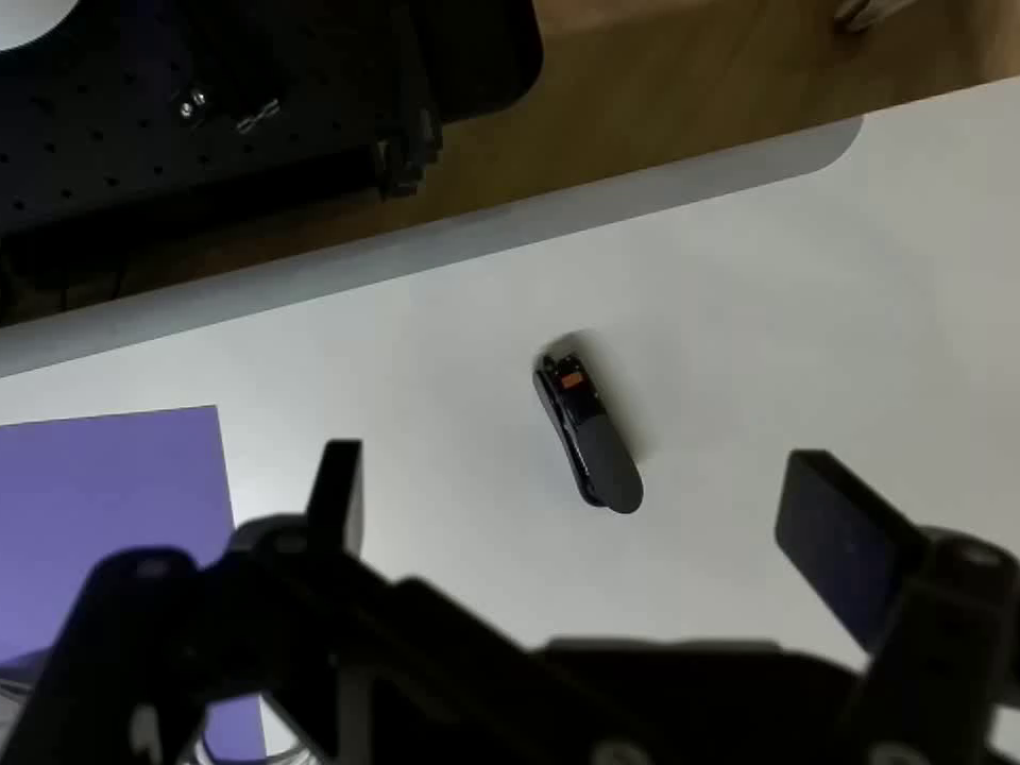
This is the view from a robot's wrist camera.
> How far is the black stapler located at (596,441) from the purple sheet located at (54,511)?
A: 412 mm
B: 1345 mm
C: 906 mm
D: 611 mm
A
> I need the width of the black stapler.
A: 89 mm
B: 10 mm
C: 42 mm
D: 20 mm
C
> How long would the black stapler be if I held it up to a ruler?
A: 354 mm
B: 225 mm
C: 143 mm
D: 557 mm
C
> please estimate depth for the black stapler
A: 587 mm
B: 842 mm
A
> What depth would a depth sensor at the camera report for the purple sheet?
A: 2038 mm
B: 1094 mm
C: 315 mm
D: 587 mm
D
